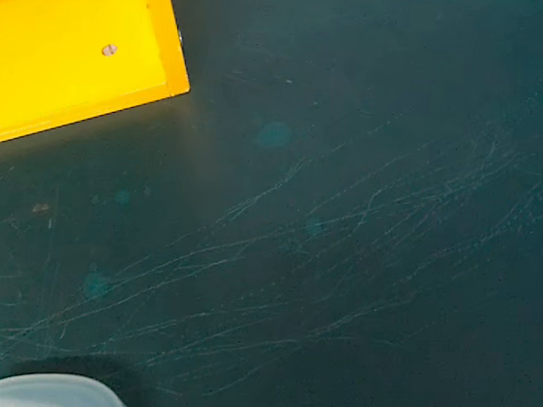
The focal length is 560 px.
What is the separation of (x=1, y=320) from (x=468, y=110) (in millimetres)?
263

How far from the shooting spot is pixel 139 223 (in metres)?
0.29

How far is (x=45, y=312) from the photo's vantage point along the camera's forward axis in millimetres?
266

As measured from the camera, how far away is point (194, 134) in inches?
12.40

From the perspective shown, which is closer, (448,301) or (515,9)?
(448,301)

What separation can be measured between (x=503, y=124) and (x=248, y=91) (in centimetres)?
13.4

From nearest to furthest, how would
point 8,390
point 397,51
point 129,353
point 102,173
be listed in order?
1. point 8,390
2. point 129,353
3. point 102,173
4. point 397,51

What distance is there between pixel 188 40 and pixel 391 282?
0.18m

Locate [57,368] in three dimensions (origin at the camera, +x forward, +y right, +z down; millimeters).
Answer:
(254, -101, 71)

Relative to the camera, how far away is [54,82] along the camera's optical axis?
323 millimetres

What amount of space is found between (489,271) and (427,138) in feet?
0.23

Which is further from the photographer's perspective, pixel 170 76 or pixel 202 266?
pixel 170 76

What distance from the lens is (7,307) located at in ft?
0.87

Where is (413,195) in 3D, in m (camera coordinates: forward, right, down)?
(0.297, 0.067, -0.006)

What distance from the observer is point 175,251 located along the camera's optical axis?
281 mm

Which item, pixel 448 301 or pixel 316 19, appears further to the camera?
pixel 316 19

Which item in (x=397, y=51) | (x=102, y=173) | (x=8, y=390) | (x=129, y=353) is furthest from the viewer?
(x=397, y=51)

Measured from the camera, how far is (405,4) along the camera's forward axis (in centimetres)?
36.0

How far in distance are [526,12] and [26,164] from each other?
0.30m

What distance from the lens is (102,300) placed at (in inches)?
10.60

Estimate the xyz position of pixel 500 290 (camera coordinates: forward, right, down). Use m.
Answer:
(0.274, 0.097, 0.034)

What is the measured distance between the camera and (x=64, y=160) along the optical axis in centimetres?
30.8

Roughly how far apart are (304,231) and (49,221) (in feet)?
0.44
